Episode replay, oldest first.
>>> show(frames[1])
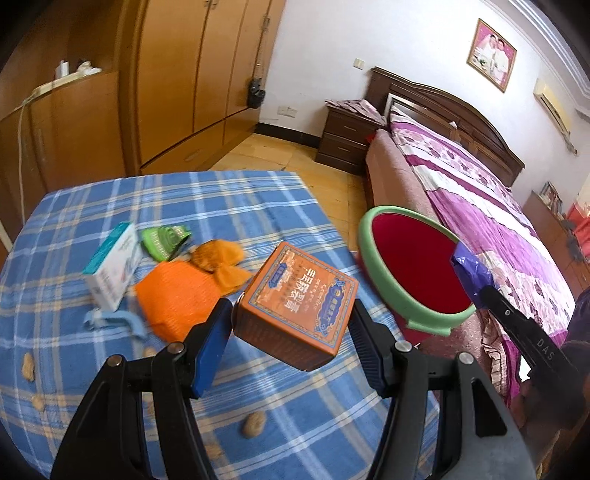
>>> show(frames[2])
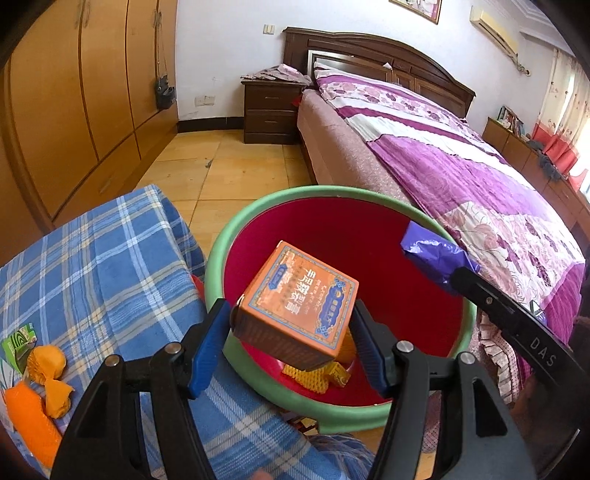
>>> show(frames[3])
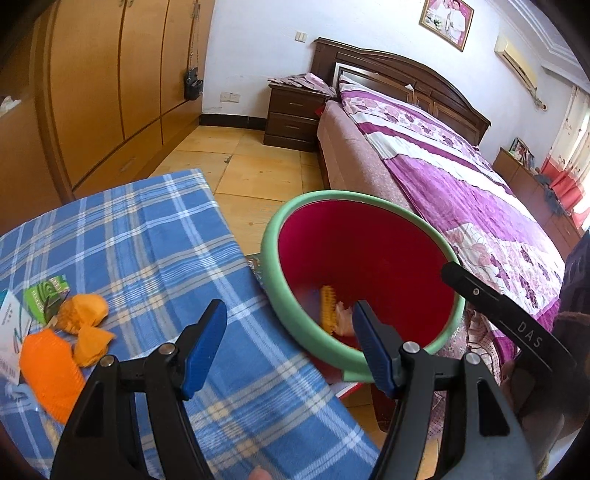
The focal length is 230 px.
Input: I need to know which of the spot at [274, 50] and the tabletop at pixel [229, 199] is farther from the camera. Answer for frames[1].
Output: spot at [274, 50]
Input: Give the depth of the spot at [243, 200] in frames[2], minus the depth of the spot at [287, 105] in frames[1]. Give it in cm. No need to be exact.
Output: -70
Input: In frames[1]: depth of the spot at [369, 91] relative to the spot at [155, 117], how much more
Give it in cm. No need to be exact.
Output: 93
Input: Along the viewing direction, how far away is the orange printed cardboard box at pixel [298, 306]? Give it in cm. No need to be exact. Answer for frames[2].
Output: 9
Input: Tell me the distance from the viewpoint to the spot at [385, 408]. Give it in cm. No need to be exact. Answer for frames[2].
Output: 11
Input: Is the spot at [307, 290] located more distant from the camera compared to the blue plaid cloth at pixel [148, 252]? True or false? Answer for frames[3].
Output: true
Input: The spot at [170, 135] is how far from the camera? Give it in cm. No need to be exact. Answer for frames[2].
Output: 158
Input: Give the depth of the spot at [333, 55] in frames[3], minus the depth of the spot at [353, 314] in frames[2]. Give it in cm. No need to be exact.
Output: 127
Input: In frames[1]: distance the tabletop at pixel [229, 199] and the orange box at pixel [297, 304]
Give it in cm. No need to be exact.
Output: 29
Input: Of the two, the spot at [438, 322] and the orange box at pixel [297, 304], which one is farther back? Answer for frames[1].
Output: spot at [438, 322]
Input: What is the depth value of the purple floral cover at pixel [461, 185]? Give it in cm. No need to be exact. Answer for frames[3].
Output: 75
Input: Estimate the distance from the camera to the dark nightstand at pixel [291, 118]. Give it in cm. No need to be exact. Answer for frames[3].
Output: 154
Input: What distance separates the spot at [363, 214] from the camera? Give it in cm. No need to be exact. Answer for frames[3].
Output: 33
